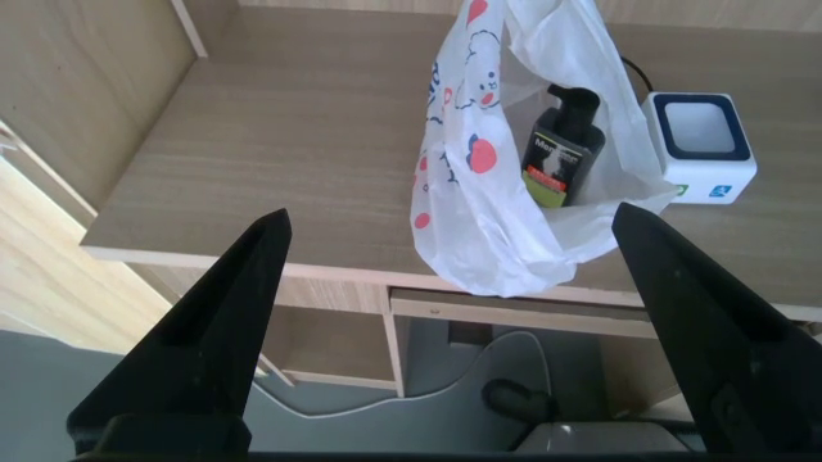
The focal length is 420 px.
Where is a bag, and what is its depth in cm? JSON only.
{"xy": [504, 248], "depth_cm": 33.7}
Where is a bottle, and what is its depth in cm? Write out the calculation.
Pixel: (567, 141)
Endpoints: (531, 135), (594, 159)
Apparent span = sqrt((594 - 531)**2 + (159 - 135)**2) = 67 px
Physical span ~ 6.1 cm
Depth = focal length * physical span / apparent span = 420 * 6.1 / 67 = 38.2 cm
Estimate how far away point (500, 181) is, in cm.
31.9
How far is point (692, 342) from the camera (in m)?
0.092
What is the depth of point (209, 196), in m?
0.473
